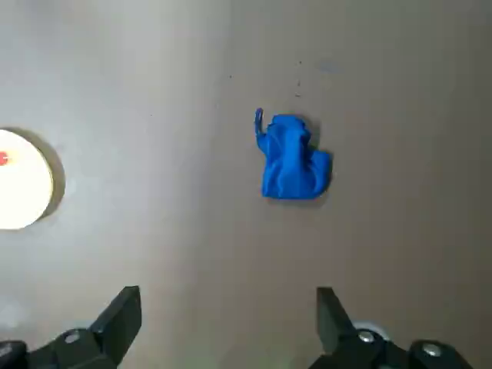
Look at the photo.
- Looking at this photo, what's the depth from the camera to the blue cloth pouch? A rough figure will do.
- 20 in
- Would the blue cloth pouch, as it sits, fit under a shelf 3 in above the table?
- yes
